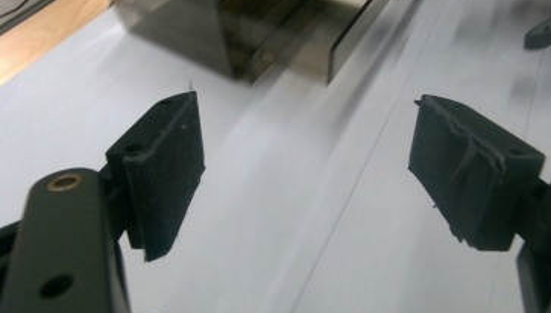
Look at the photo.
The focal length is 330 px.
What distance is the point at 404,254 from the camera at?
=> Looks like 19.4 cm.
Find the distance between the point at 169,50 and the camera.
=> Somewhere near 30.0 cm.
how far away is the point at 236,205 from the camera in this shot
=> I'd say 21.5 cm.
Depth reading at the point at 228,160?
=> Close to 23.5 cm.
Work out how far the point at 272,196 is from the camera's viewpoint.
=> Somewhere near 21.8 cm.
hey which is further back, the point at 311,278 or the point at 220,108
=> The point at 220,108, I'd say.
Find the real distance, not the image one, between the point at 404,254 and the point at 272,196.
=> approx 8.8 cm
